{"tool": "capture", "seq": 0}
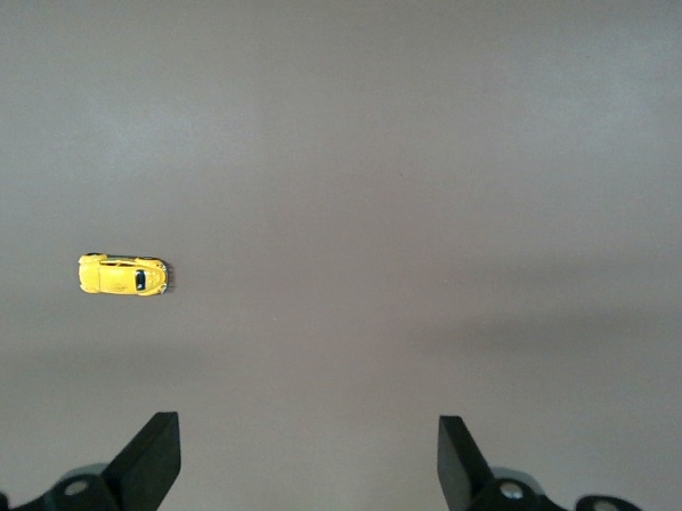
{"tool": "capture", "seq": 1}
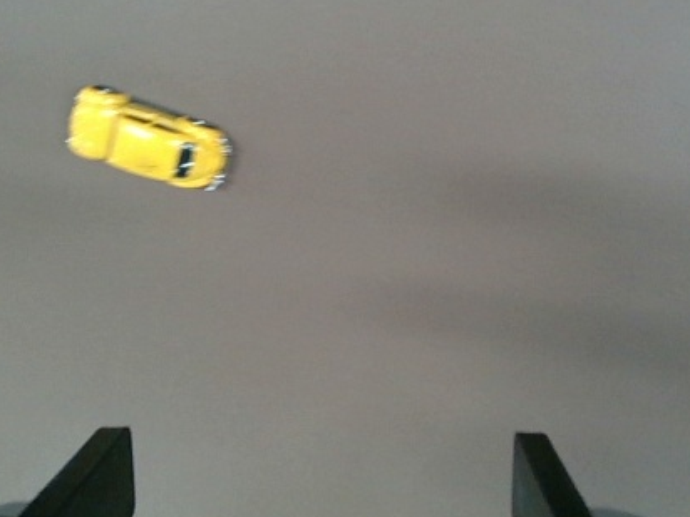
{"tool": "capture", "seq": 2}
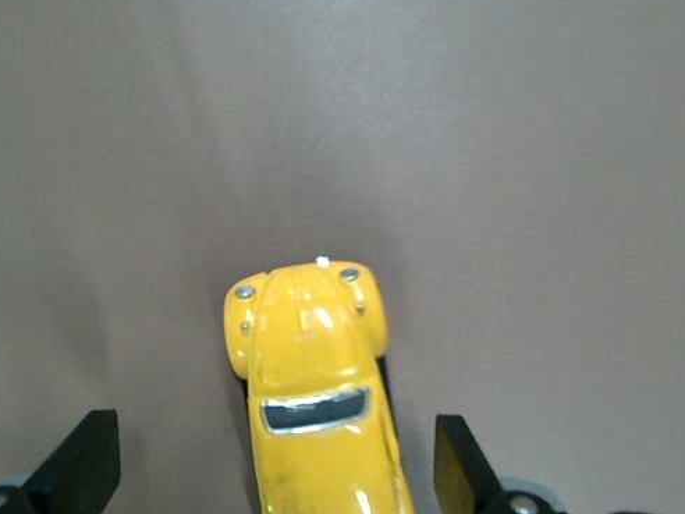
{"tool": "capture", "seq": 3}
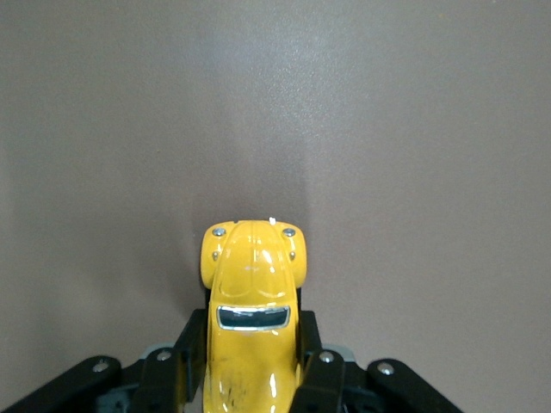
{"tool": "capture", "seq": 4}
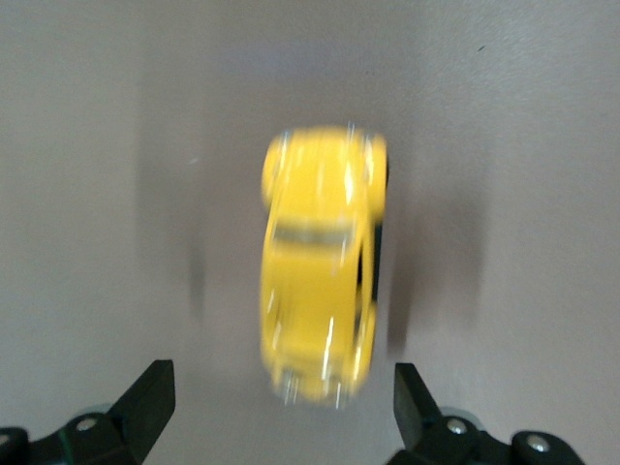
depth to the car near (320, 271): 0.117 m
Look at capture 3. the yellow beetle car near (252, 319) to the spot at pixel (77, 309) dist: 0.086 m
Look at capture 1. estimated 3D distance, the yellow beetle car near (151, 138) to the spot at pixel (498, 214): 0.244 m
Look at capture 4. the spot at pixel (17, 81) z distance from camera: 0.181 m
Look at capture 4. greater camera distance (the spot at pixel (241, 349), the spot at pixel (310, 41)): the spot at pixel (241, 349)
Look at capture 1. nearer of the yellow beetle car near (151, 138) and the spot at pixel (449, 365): the yellow beetle car near (151, 138)
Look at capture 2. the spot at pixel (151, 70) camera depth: 0.164 m
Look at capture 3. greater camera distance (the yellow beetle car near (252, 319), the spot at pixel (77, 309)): the spot at pixel (77, 309)
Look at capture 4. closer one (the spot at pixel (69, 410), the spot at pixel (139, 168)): the spot at pixel (139, 168)
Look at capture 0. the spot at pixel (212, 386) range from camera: 0.579 m
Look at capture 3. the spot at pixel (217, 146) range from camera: 0.158 m
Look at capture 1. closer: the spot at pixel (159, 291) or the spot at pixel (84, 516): the spot at pixel (84, 516)
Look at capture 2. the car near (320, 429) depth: 0.145 m
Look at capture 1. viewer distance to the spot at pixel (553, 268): 0.470 m
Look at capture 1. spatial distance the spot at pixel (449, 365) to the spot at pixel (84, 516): 0.398 m
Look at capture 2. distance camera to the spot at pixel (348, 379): 0.150 m
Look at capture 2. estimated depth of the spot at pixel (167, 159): 0.167 m
